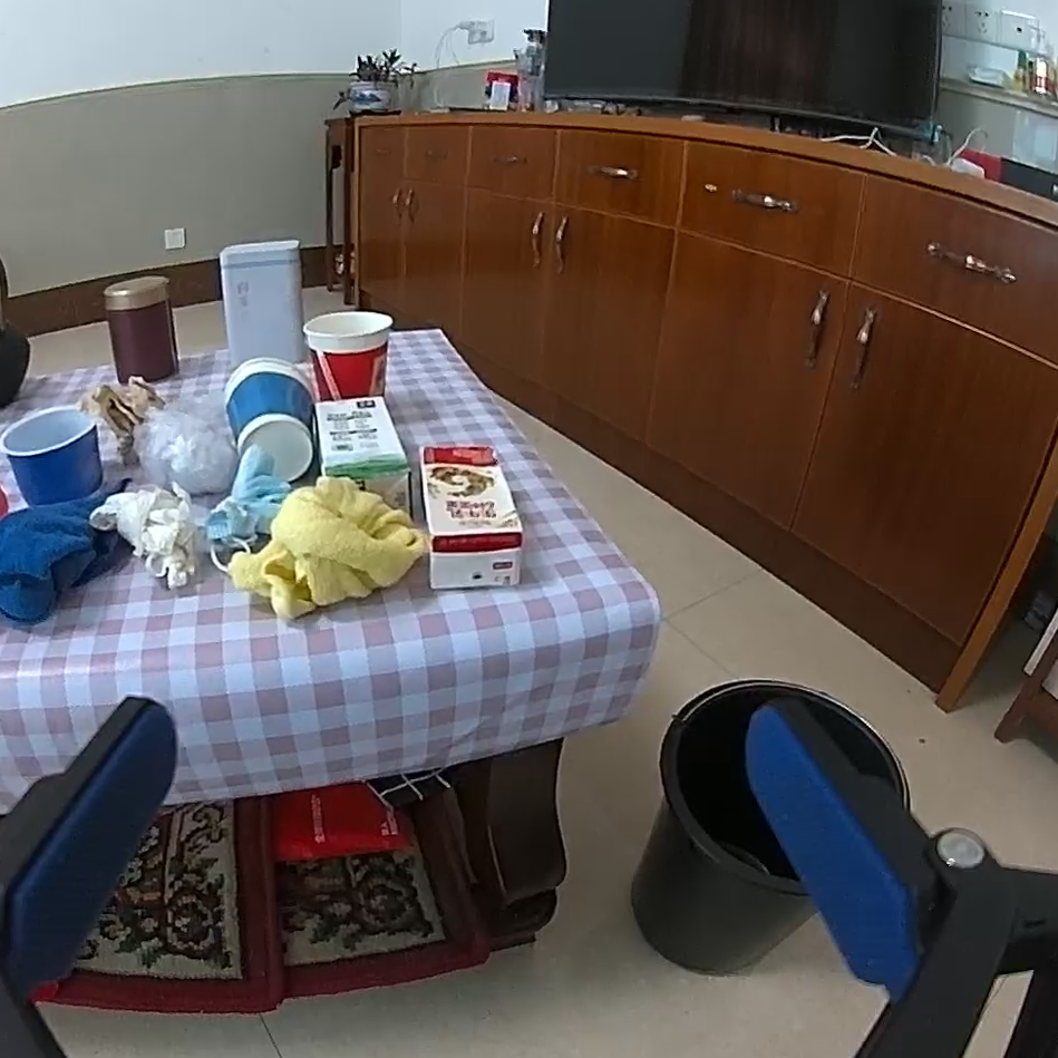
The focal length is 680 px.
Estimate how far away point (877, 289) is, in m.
0.83
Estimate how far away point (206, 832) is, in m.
0.56
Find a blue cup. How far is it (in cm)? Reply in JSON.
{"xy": [56, 449], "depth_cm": 41.1}
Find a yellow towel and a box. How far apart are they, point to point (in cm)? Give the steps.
Yellow towel: pixel (335, 545), depth ~ 32.8 cm
Box: pixel (471, 515), depth ~ 37.2 cm
Offset in the image plane ~ 6.9 cm
Depth offset = 37.2 - 32.8 = 4.4 cm
Distance = sqrt(offset in the image plane**2 + depth offset**2) = sqrt(6.9**2 + 4.4**2) = 8.2 cm
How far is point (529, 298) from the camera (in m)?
1.58
